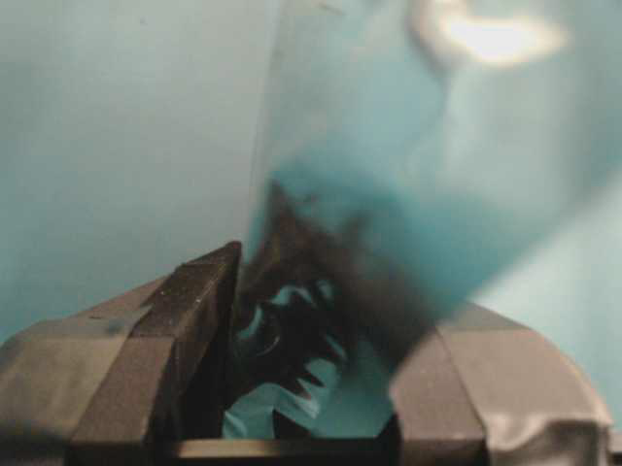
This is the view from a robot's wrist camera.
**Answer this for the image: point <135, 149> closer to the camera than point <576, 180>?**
yes

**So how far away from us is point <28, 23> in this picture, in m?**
0.201 metres

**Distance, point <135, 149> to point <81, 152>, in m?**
0.016 metres

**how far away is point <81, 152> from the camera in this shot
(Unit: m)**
0.181 metres

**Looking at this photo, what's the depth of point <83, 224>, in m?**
0.172 metres

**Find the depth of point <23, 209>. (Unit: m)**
0.174 metres

